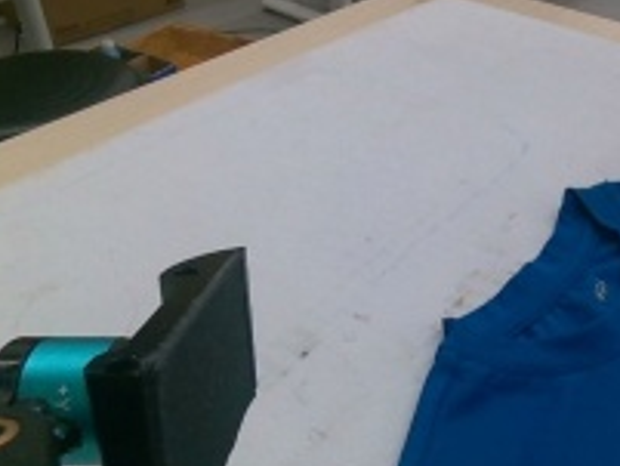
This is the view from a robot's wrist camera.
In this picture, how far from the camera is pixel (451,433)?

24.1 centimetres

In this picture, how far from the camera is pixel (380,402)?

25.8 centimetres

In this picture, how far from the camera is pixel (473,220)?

35.1 centimetres

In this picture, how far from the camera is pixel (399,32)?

56.2 centimetres

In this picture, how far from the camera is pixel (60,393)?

8.2 centimetres

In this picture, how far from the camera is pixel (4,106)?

98.4 centimetres

